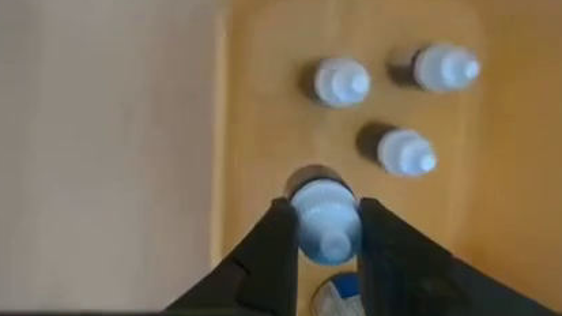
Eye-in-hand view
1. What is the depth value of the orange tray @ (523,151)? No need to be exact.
roughly 198 mm
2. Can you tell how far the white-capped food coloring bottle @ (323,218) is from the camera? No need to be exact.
roughly 95 mm
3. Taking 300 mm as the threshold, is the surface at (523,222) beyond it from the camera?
no
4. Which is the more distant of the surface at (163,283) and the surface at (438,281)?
the surface at (163,283)
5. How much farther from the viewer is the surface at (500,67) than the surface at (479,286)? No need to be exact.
roughly 139 mm
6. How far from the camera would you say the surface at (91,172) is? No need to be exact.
roughly 184 mm
